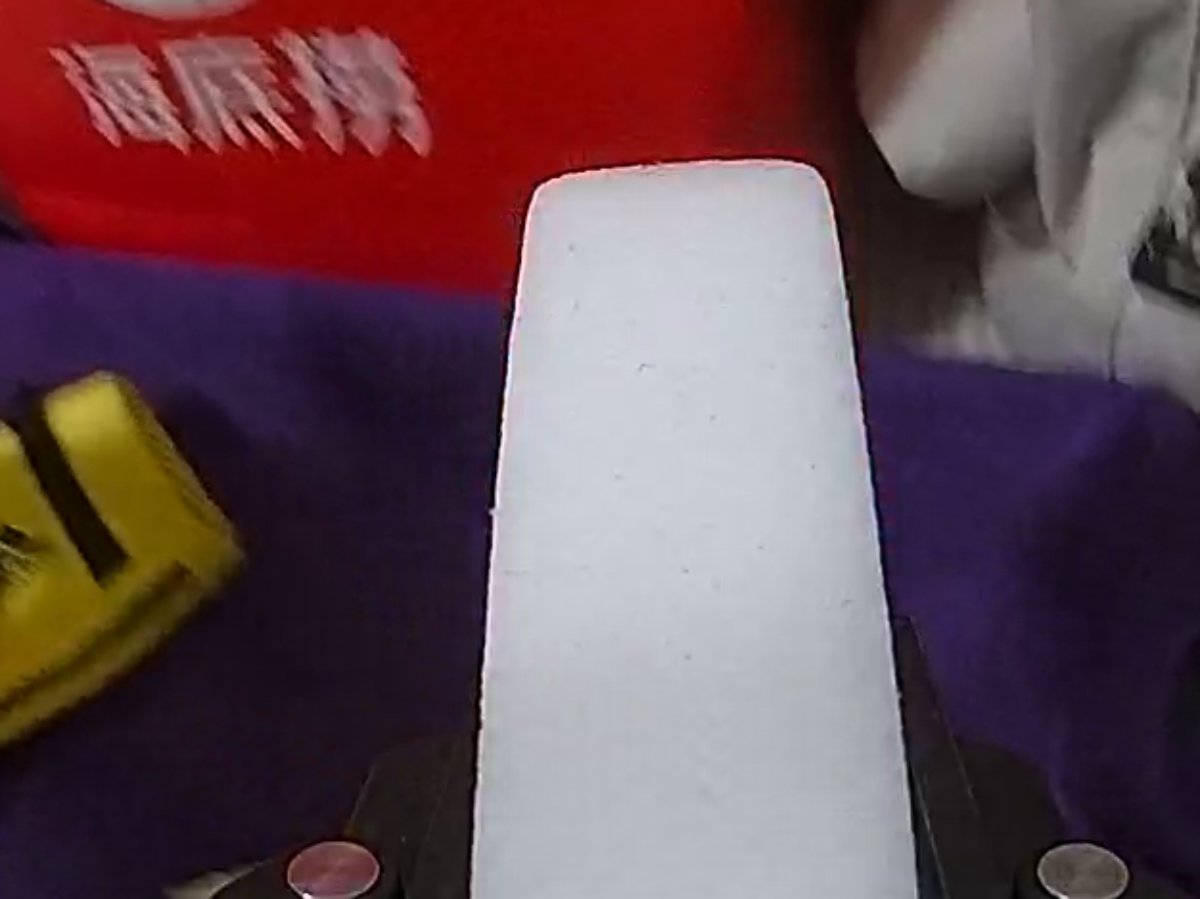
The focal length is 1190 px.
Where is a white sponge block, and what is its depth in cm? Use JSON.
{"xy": [689, 813], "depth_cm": 7.6}
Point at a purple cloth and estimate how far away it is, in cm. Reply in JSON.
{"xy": [1072, 535], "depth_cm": 20.5}
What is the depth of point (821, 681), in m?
0.08
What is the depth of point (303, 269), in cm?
26.9
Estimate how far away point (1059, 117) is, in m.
0.21
